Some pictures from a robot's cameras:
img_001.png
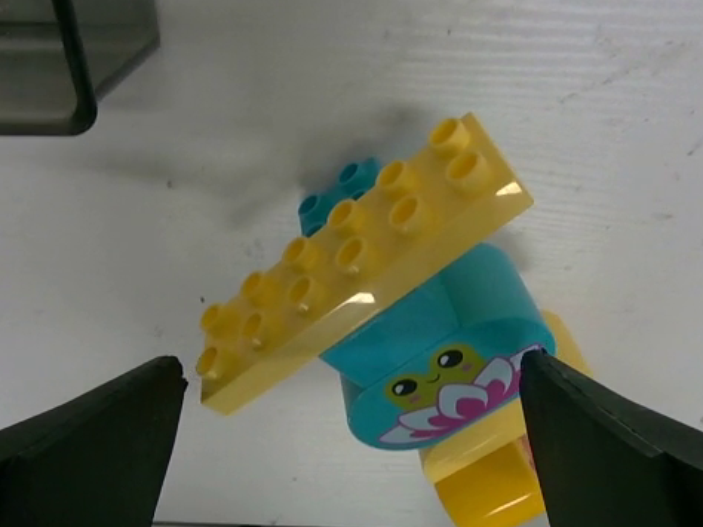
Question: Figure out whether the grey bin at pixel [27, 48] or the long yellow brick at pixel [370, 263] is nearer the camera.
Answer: The long yellow brick is nearer.

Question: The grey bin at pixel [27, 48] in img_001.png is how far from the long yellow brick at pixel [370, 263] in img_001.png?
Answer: The distance is about 11.7cm.

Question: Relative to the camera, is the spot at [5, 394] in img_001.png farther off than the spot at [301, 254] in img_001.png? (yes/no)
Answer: yes

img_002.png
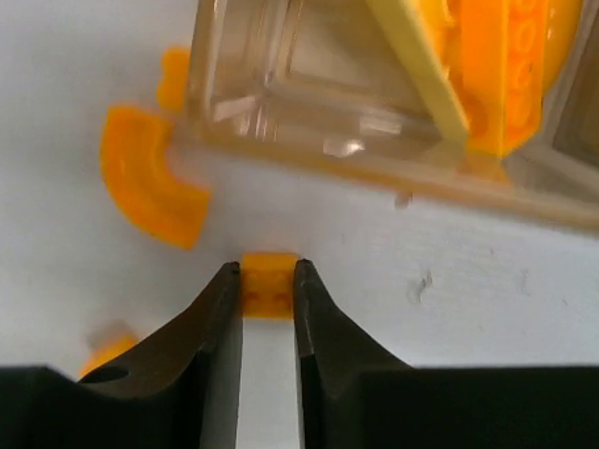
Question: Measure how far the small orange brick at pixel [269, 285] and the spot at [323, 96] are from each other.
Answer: 5.4cm

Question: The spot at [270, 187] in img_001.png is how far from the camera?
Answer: Estimated at 19.2cm.

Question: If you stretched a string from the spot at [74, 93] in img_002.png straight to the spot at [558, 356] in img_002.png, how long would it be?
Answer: Around 16.1cm.

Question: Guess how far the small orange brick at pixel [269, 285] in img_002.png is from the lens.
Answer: Somewhere near 14.6cm.

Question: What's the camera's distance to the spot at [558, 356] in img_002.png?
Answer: That's 15.9cm.

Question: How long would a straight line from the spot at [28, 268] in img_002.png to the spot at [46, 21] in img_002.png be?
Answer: That's roughly 7.3cm.

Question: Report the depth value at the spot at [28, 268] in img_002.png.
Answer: The spot at [28, 268] in img_002.png sits about 15.7cm away.

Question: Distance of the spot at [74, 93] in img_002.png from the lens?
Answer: It's roughly 14.1cm from the lens.

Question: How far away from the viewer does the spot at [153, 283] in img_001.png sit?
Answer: Maybe 21.0cm.

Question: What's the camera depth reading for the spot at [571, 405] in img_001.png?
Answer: Around 10.8cm.

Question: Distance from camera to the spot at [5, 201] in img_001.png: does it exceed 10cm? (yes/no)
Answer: yes

